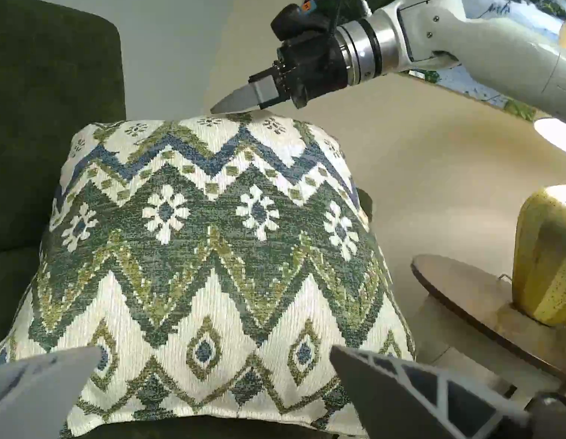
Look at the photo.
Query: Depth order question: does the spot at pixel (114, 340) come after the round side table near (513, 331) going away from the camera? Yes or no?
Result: no
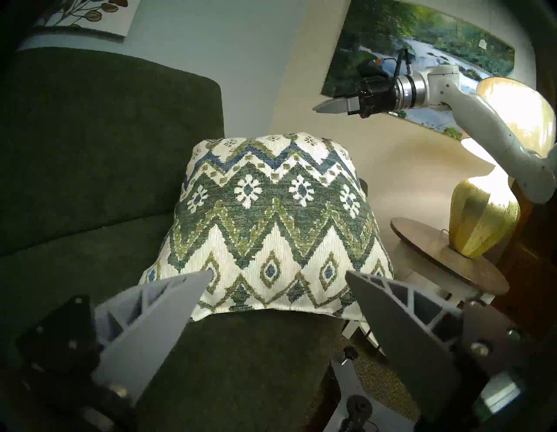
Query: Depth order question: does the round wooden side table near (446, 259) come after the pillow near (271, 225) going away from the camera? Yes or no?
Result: yes
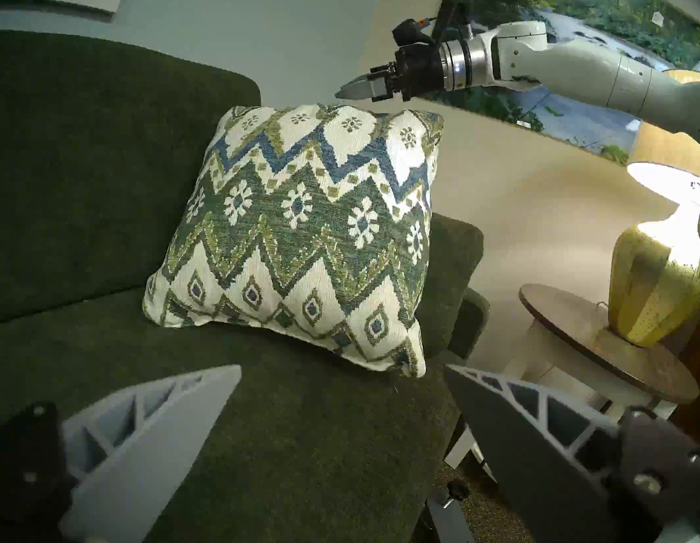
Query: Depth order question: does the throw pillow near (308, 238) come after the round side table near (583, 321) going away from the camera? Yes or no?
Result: no
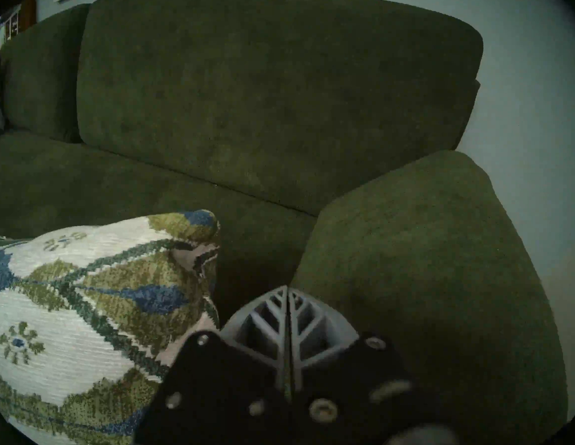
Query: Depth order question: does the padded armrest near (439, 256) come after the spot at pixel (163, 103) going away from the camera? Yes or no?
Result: no
